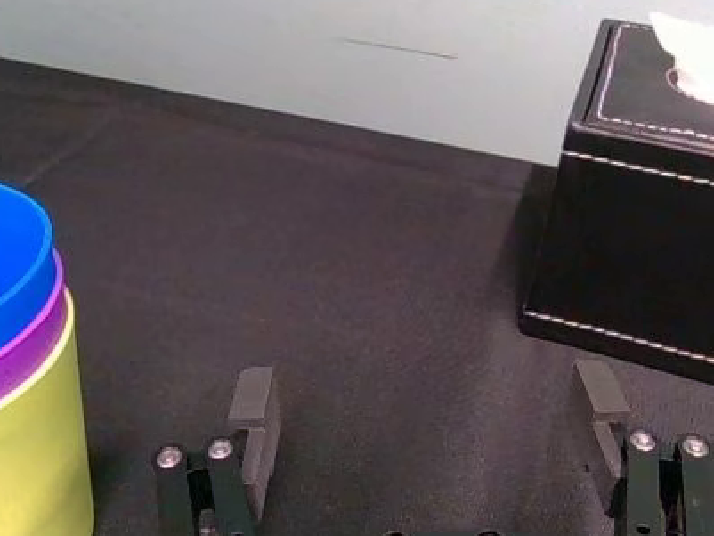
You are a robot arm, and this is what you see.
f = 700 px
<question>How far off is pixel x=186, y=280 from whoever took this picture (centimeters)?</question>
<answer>I'd say 30.8 cm.</answer>
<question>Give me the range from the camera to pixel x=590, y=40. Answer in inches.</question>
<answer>23.4 in from the camera.</answer>
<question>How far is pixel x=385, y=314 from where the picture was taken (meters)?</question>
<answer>I'd say 0.295 m.</answer>
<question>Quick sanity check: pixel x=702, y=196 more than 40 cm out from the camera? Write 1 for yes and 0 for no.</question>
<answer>0</answer>
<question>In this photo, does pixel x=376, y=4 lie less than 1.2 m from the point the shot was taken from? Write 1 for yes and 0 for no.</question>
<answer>1</answer>
